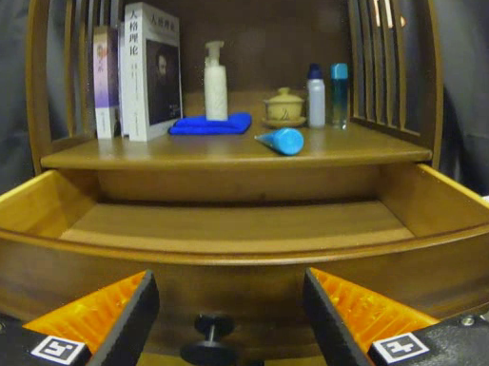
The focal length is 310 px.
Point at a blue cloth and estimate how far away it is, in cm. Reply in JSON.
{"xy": [192, 125], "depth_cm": 55.8}
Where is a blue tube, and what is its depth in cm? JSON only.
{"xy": [284, 139], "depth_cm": 36.4}
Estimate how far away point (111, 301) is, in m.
0.111
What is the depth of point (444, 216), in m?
0.276
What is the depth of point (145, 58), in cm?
49.1
